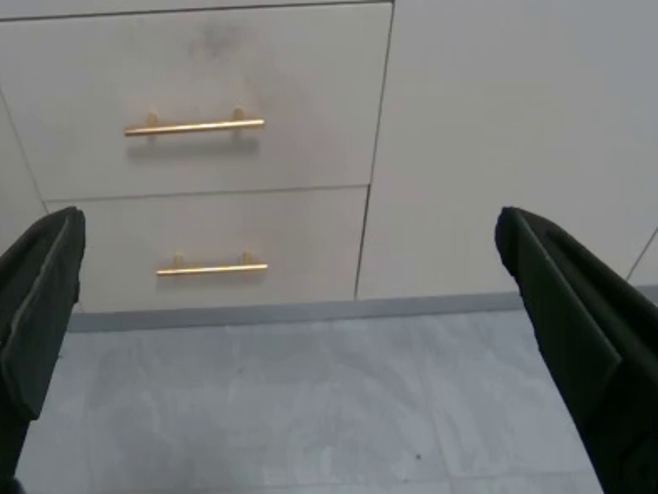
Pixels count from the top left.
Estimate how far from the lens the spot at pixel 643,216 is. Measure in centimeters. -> 86.2 cm.
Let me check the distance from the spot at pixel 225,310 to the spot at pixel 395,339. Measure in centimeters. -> Somewhere around 26.7 cm.
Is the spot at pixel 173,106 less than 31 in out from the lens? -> Yes
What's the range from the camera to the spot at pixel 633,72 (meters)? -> About 0.668 m.
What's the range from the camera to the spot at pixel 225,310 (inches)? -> The camera is 34.0 in from the spot at pixel 225,310.
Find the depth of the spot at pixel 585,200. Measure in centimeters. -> Roughly 81.4 cm.
